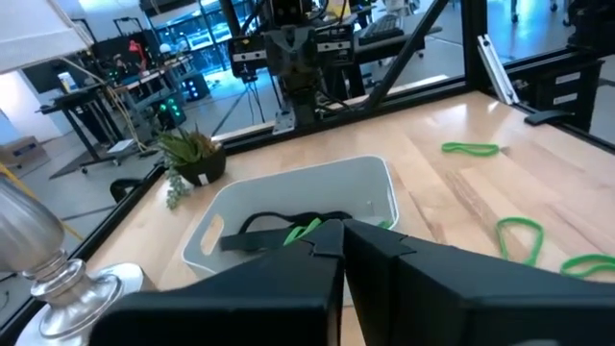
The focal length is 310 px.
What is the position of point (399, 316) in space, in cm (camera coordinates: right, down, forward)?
(1.9, 3.0, 6.6)

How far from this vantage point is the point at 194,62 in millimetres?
4304

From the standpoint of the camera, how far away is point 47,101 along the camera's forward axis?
3.580 m

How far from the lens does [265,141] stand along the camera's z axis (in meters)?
0.691

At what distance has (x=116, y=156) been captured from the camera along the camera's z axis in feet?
11.772

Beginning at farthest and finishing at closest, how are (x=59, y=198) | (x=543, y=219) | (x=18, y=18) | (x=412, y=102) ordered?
(x=59, y=198), (x=412, y=102), (x=543, y=219), (x=18, y=18)

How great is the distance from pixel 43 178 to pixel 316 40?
16.838ft

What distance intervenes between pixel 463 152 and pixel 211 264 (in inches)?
14.59

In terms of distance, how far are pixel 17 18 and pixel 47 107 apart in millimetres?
4288

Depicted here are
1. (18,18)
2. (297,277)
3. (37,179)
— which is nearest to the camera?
(297,277)

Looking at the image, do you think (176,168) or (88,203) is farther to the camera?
(88,203)

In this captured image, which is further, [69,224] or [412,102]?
[69,224]

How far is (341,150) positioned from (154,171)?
1.408 ft

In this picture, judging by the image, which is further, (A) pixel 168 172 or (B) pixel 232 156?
(B) pixel 232 156

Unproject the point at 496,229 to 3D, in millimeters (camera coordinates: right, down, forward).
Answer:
(187, 53, 310)

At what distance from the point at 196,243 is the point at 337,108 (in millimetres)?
498

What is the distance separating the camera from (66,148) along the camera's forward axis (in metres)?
4.179

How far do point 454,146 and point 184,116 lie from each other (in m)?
4.378

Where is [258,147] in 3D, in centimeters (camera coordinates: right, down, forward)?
(-11.3, -6.5, 69.5)

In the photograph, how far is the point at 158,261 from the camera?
16.75 inches

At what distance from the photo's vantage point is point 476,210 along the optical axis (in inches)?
13.45

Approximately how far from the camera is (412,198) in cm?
39.1

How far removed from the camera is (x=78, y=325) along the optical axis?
0.988 ft
